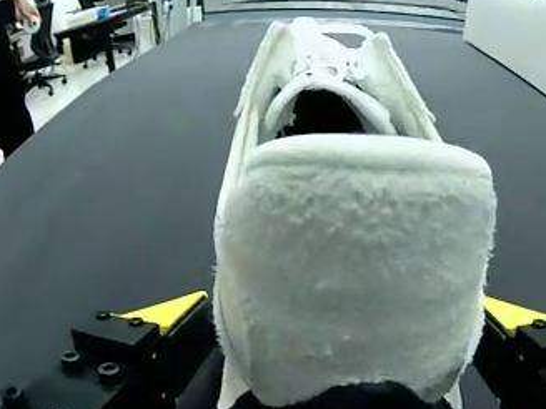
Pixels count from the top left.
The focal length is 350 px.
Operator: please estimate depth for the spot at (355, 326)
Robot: 6 centimetres
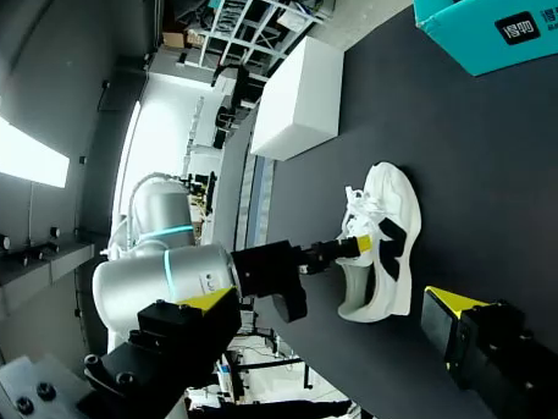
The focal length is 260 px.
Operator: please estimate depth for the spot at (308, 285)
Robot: 73 centimetres
